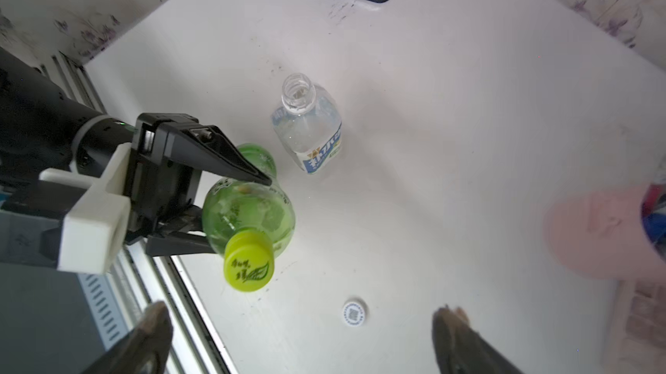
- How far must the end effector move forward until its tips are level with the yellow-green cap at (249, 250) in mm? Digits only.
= 52
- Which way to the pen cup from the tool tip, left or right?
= right
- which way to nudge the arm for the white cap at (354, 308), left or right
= right
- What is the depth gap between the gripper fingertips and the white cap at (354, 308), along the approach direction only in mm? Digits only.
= 174
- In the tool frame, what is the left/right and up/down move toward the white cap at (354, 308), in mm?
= right 75, then down 217
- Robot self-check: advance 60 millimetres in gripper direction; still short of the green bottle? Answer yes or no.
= Yes
